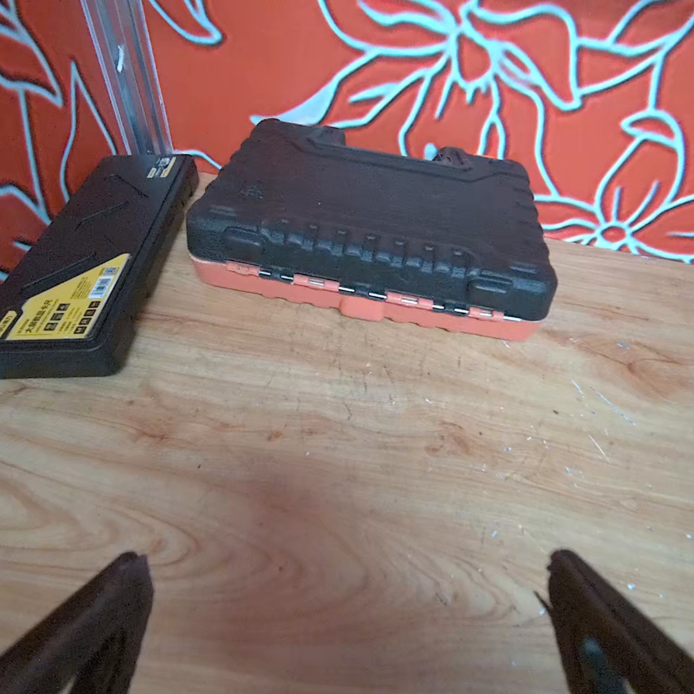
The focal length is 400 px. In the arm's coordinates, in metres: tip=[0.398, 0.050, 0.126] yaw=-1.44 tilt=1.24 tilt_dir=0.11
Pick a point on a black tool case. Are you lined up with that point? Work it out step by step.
Black tool case: at (54, 325)
Where the gripper would land if lowered vertically: (328, 657)
Error right in the picture ≈ -0.176 m
Error up in the picture ≈ 0.150 m
Picture right, in the arm's axes = (cos(yaw), sin(yaw)) = (cos(-1.44), sin(-1.44)) = (0.130, -0.991)
Picture up, in the arm's axes = (-sin(yaw), cos(yaw)) = (0.991, 0.130)
Move = error right · picture right + error up · picture up = -0.176 · (0.130, -0.991) + 0.150 · (0.991, 0.130) = (0.126, 0.194) m
New position = tip + move = (0.398, 0.050) + (0.126, 0.194) = (0.524, 0.244) m
Distance to move = √(0.126² + 0.194²) = 0.231 m
Lined up (within 0.02 m)? 0.231 ≥ 0.02, so no
